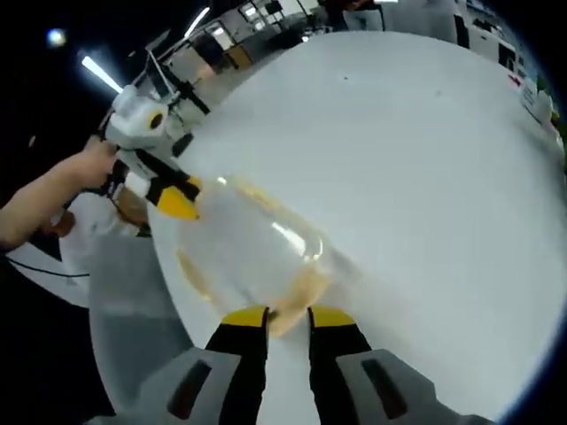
Prompt: Next, the distance between pixel <221, 93> and pixel <226, 264>. Answer in cm. Leave out the unit.
Response: 380.9

Prompt: Where along the depth axis is pixel <356, 267>, counting from the camera? Answer in cm. Leave out the unit.
Response: 17.9

Prompt: Determine the distance from pixel <263, 316> to pixel <366, 112>. Answer in cm. Leave out the unit.
Response: 32.3

